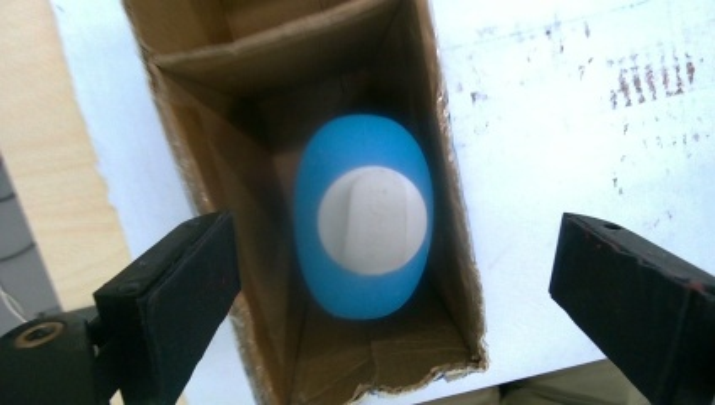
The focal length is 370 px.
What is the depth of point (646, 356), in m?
0.07
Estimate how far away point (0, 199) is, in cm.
94.2
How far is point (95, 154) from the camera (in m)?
0.30
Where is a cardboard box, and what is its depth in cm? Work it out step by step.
Pixel: (252, 46)
Edge pixels: (199, 207), (452, 161)
Size in pixels = sqrt((452 - 199)^2 + (207 - 161)^2) = 257 px
True size: about 9.9 cm
Depth = focal length * true size / size in pixels = 370 * 9.9 / 257 = 14.3 cm
